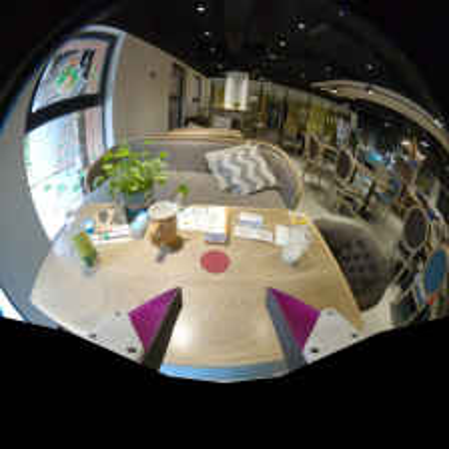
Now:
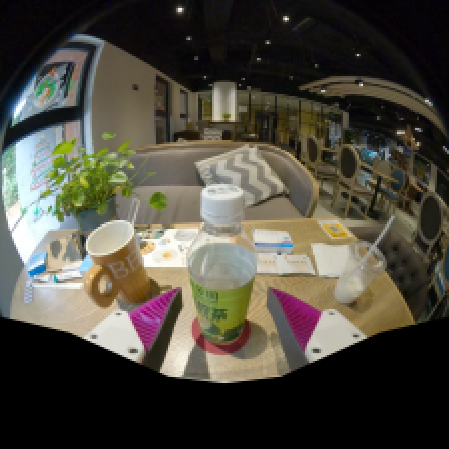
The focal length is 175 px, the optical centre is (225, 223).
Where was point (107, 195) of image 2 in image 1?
[149, 183]
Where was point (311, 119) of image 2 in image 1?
[320, 115]
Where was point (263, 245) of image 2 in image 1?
[244, 222]
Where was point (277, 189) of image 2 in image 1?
[270, 183]
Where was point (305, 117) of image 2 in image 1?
[314, 113]
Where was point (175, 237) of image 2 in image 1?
[191, 212]
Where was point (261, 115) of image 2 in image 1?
[272, 104]
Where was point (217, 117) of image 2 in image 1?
[228, 104]
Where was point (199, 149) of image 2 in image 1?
[208, 142]
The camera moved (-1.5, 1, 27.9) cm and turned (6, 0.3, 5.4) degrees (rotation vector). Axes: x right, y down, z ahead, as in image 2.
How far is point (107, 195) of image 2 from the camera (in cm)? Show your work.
Match in image 1: (149, 183)
Lens distortion: too large to triangulate
Depth by eye ≈ 36.0 cm
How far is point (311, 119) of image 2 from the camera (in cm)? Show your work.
Match in image 1: (320, 115)
Lens distortion: too large to triangulate
Depth by eye ≈ 480.3 cm
